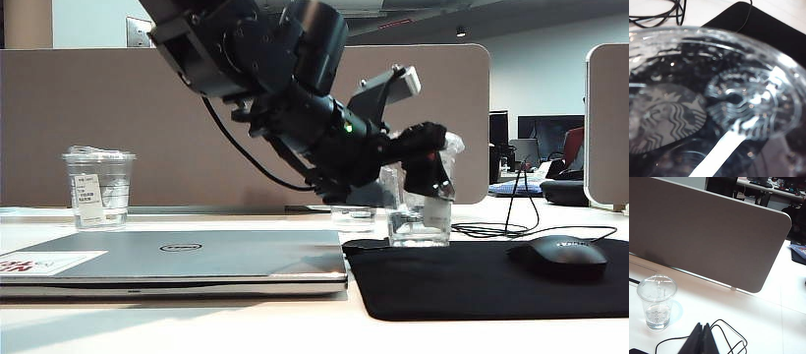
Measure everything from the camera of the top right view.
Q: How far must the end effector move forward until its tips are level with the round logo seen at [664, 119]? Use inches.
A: ~3.0 in
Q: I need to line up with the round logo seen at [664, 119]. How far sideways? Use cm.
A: 2.8 cm to the left
